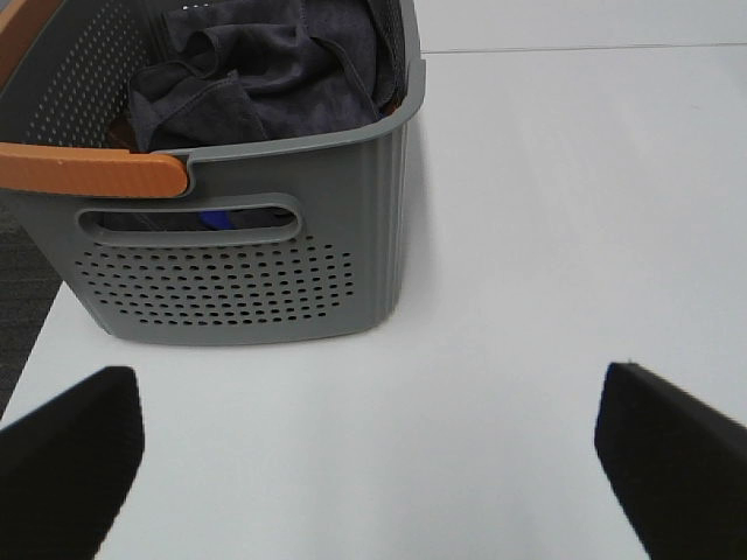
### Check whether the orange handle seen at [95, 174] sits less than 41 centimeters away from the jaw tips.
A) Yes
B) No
A

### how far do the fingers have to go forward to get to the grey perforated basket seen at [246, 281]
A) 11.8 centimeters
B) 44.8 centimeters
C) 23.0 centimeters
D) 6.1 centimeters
C

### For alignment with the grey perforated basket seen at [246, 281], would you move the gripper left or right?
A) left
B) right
A

